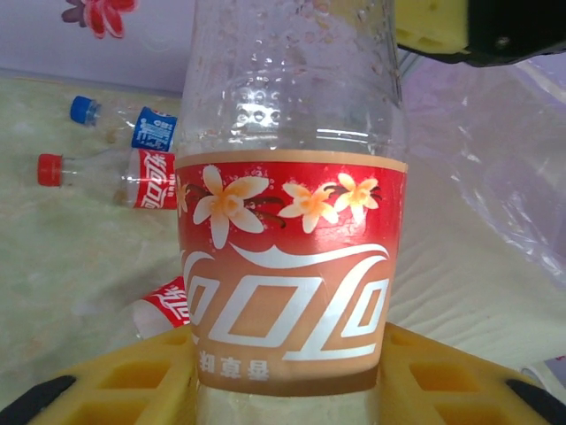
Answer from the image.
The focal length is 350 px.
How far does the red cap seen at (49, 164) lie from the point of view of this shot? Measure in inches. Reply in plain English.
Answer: The red cap seen at (49, 164) sits 12.3 in from the camera.
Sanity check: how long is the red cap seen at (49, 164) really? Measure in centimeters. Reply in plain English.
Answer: Taking its longest dimension, the red cap seen at (49, 164) measures about 2.8 cm.
